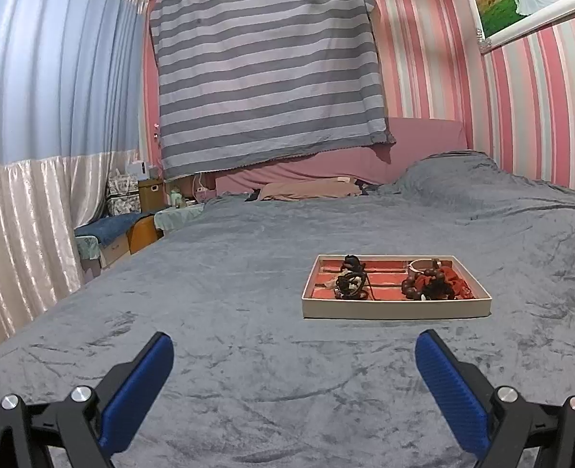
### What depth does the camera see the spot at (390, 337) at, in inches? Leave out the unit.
16

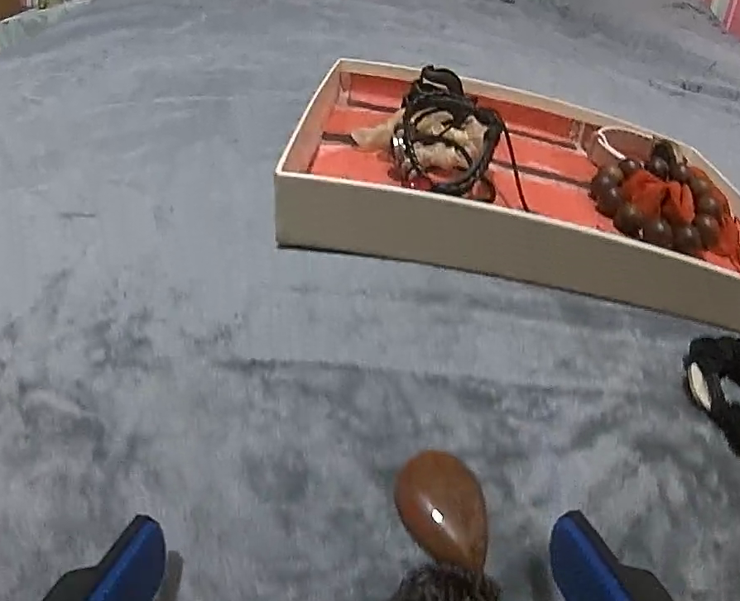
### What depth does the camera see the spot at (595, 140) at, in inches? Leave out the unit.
14

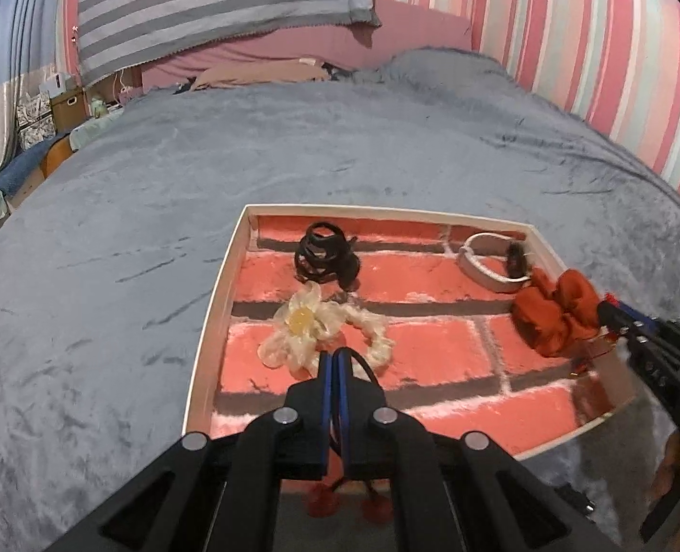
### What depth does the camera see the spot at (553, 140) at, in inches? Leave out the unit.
20

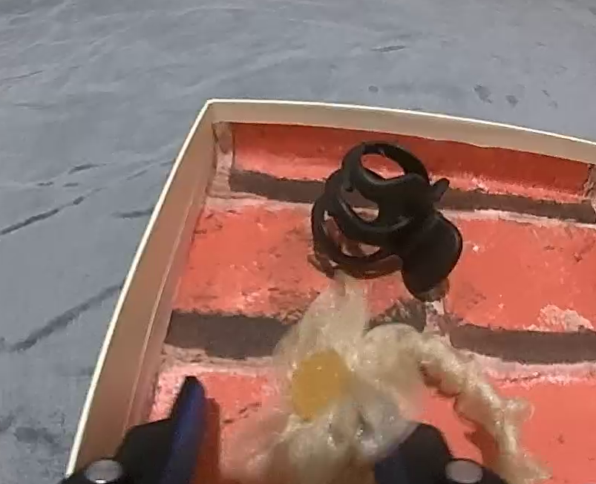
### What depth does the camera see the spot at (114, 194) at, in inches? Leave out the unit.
8

